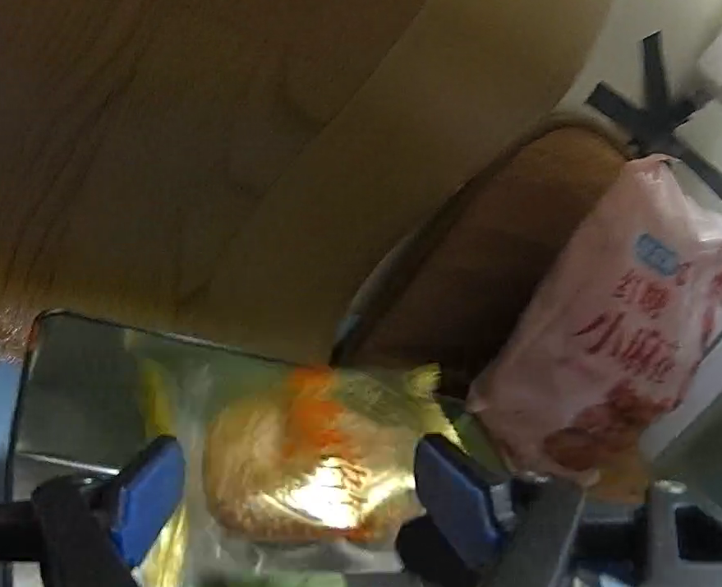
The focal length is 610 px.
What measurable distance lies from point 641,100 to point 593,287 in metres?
0.138

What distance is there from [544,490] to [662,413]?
14.56 inches

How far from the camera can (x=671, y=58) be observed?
348mm

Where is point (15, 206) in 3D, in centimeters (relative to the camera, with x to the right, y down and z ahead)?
(-15.8, -4.1, 24.7)

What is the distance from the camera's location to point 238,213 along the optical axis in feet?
0.974

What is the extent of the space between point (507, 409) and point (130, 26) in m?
0.297

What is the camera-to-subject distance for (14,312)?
0.892 ft

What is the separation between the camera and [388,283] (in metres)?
0.382

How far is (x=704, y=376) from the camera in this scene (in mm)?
560

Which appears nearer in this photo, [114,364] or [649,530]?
[649,530]

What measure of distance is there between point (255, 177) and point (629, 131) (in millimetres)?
255

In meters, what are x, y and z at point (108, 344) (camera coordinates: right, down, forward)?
(-0.083, 0.017, 0.191)

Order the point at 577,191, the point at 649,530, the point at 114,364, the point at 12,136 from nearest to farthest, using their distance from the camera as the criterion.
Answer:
the point at 649,530 < the point at 114,364 < the point at 12,136 < the point at 577,191

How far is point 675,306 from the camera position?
0.341m

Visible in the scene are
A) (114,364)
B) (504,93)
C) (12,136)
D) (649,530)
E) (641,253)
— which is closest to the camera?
(649,530)

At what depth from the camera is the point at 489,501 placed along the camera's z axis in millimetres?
99

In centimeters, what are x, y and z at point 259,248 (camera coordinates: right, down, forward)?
(-5.4, -2.4, 32.2)

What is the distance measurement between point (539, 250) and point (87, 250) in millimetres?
269

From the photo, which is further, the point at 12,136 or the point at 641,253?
the point at 641,253

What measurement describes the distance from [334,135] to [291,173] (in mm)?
29

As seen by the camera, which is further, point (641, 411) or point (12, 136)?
point (641, 411)

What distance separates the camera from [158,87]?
22.9 centimetres

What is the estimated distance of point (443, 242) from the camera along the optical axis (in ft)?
1.195
